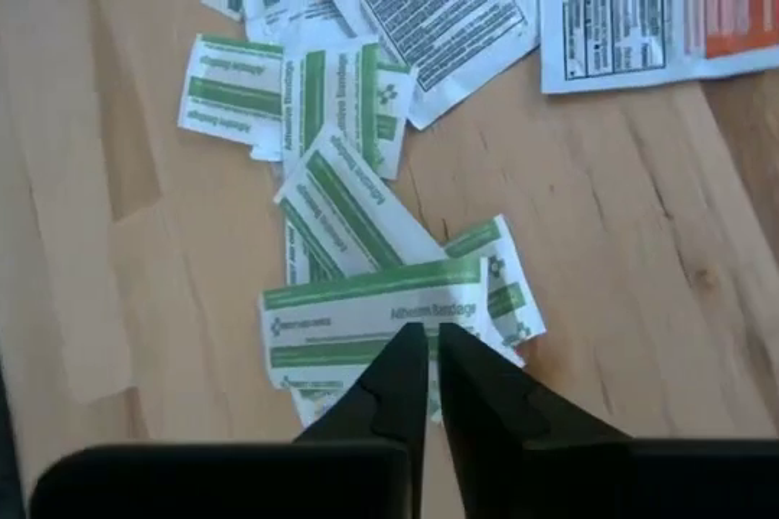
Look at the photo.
If I tell you to grab whichever is farther left in the image, which do you take, the white printed packet at (622,43) or the green-and-white strip packet at (485,242)? Return JSON. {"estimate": "the green-and-white strip packet"}
Trimming the image from the top edge downward, which of the green-and-white strip packet at (485,242) or the white printed packet at (622,43) stays visible longer? Return JSON. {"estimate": "the green-and-white strip packet"}
Would pulling the white printed packet at (622,43) to the right bring it closer to the centre of the photo? Return JSON. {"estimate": "no"}
